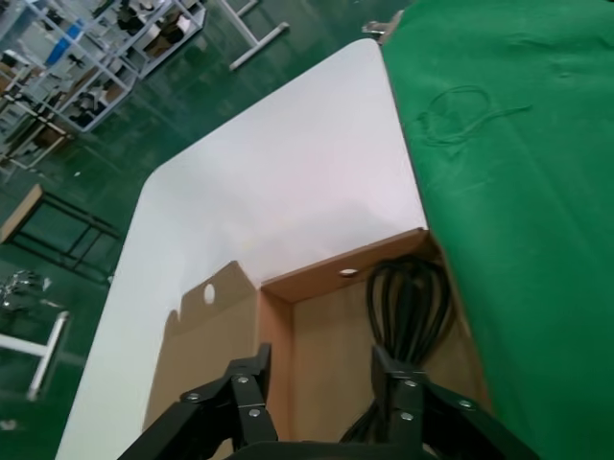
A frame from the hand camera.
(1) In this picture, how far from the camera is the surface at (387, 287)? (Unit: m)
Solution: I'd estimate 0.337 meters.
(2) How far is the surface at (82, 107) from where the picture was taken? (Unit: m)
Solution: Approximately 2.870 meters.
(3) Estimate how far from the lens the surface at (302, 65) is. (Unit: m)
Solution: Maybe 1.909 meters.
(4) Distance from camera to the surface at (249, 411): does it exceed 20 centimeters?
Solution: No.
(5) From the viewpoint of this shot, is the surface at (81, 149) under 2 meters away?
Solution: No.
